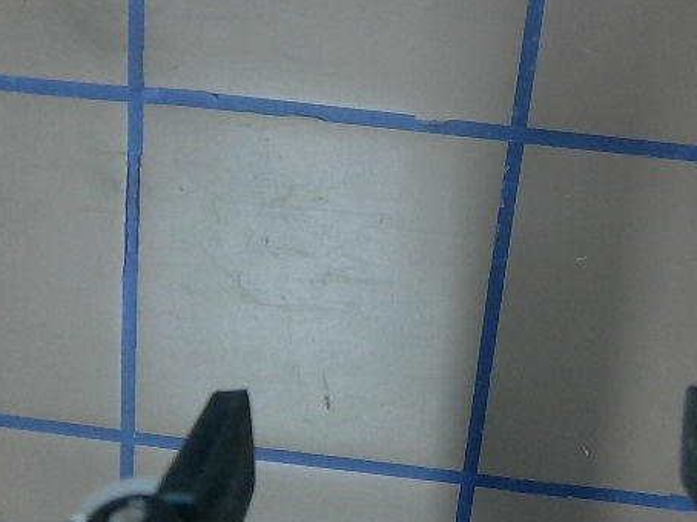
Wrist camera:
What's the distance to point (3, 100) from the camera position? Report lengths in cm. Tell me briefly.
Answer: Roughly 47.2cm.
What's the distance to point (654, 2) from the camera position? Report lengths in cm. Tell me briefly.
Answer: Roughly 40.0cm.
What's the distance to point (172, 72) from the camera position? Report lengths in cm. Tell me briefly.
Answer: Roughly 45.2cm.
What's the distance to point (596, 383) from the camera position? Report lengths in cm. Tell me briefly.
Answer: Roughly 46.5cm.
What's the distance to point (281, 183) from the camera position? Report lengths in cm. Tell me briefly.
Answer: Roughly 46.0cm.
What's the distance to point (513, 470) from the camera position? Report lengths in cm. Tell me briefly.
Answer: Roughly 48.9cm.
